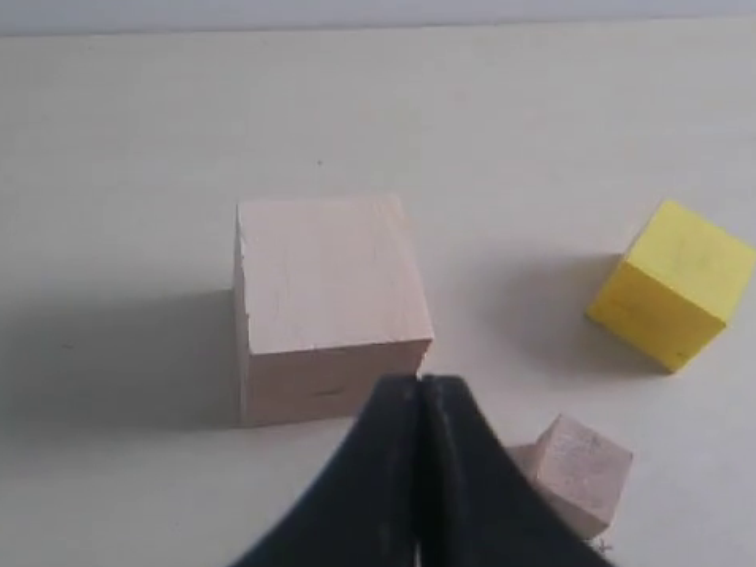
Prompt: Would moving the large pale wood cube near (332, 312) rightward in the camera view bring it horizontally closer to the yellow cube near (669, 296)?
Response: yes

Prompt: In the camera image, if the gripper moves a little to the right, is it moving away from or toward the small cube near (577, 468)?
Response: toward

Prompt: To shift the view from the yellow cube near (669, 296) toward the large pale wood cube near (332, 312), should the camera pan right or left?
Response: left

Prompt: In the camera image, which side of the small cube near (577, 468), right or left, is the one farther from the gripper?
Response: right

